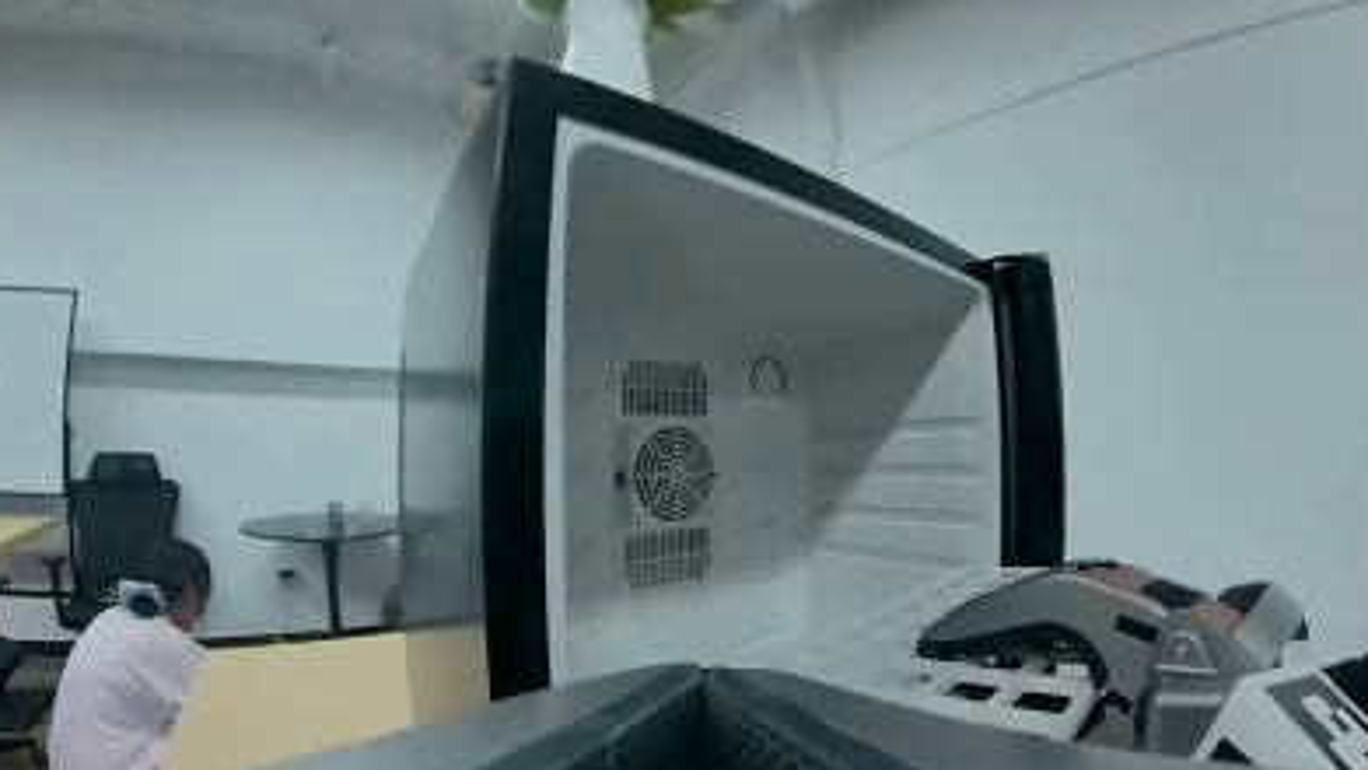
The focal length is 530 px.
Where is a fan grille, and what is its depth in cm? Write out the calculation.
Pixel: (673, 470)
Opposite edges: (675, 428), (675, 519)
Apparent size = 519 - 428 = 91 px
Actual size ≈ 7.8 cm
Distance from the camera = focal length × actual size / apparent size = 530 × 7.8 / 91 = 45.4 cm
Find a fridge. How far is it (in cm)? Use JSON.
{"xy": [711, 414], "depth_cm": 48.8}
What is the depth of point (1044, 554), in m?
0.38
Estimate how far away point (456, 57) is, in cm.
237.4
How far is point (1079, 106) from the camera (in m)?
1.28
